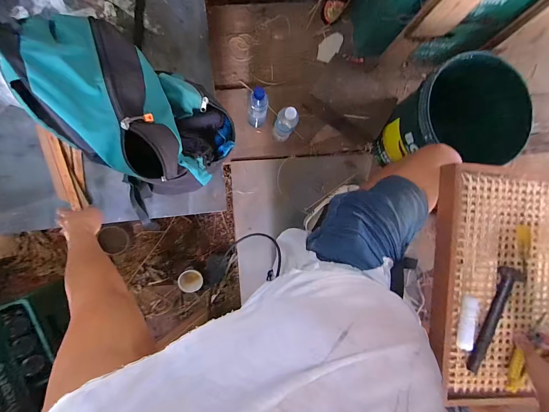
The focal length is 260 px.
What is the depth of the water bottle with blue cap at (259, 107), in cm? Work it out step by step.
Endpoints: (259, 86), (257, 128)
True size ≈ 13.3 cm
Size in the image = √((259 - 257)² + (128 - 86)²) = 42 px
Distance = focal length · true size / size in the image = 260 · 13.3 / 42 = 82.3 cm
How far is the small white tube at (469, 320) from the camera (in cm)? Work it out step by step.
Endpoints: (473, 296), (463, 350)
True size ≈ 10.8 cm
Size in the image = √((473 - 463)² + (350 - 296)²) = 55 px
Distance = focal length · true size / size in the image = 260 · 10.8 / 55 = 51.1 cm
